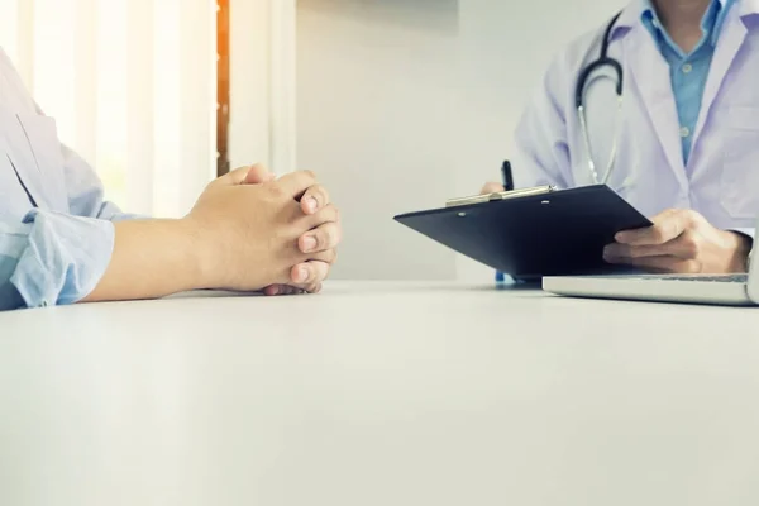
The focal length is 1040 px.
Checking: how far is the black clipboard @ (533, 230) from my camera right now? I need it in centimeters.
102.8 centimeters

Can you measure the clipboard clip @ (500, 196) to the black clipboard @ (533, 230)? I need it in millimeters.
55 millimeters

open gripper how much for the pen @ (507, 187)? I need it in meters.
0.009 meters

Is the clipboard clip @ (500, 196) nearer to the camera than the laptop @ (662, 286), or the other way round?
the laptop

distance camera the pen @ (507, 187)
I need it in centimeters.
123.4 centimeters

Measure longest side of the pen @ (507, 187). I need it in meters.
0.143 meters

